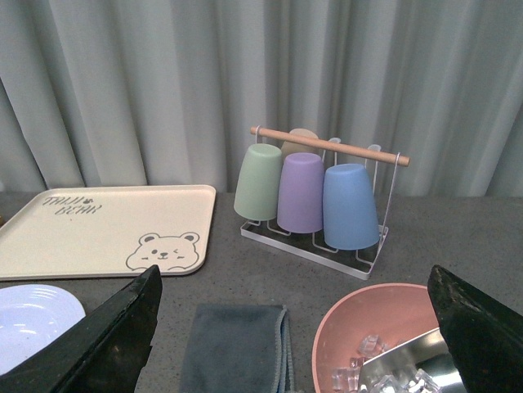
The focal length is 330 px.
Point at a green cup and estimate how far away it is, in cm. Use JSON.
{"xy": [260, 172], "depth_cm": 48.8}
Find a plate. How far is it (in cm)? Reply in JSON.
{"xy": [37, 313], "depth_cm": 42.0}
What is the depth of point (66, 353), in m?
0.07
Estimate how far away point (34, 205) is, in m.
0.68
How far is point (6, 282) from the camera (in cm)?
49.6
